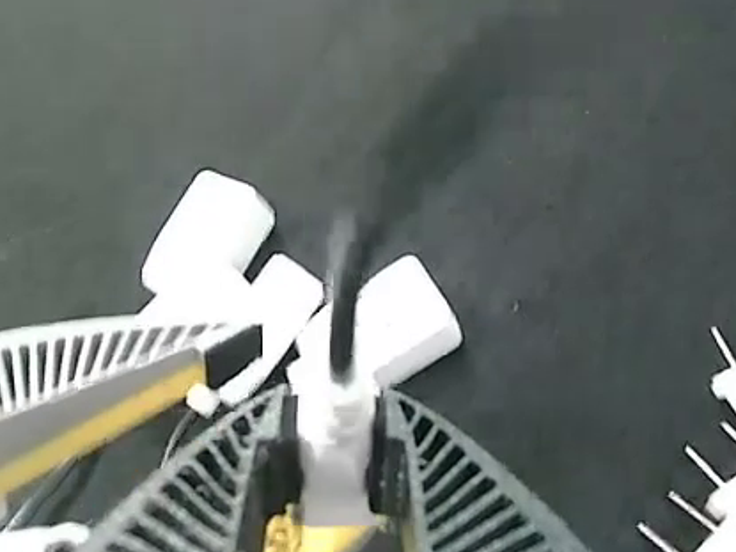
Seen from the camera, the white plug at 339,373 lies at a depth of 122 mm.
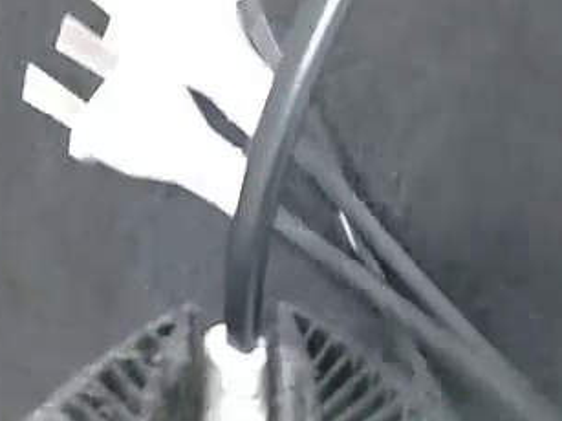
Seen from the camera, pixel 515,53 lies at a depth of 177 mm.
